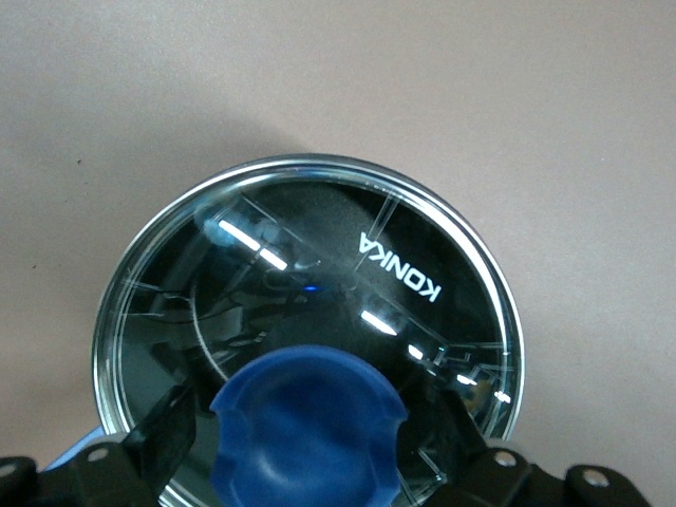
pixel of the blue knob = (306, 423)
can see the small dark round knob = false
